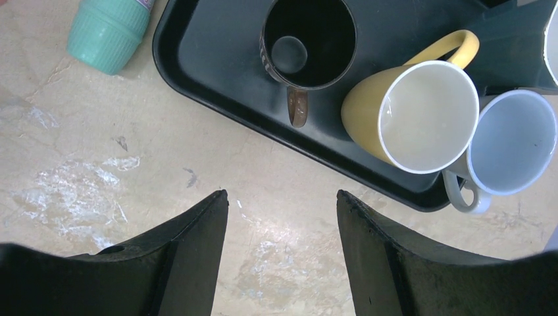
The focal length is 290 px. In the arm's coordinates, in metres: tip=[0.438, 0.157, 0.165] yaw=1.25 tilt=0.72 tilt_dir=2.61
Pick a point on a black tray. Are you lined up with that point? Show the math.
Black tray: pixel (198, 73)
Spot straight below the gripper: (255, 171)
Offset right in the image ~ -0.053 m
Offset up in the image ~ 0.094 m
Image right, in the arm's axes = (cos(yaw), sin(yaw)) = (cos(1.25), sin(1.25)) = (0.315, 0.949)
Image up, in the arm's axes = (-sin(yaw), cos(yaw)) = (-0.949, 0.315)
Move = offset right * image right + offset up * image up = -0.053 * (0.315, 0.949) + 0.094 * (-0.949, 0.315) = (-0.106, -0.021) m
Goal = tip + move = (0.438, 0.157) + (-0.106, -0.021) = (0.332, 0.136) m
Length of the move = sqrt((-0.106)**2 + (-0.021)**2) = 0.108 m
Lined up (within 0.02 m)? 0.108 >= 0.02, so no
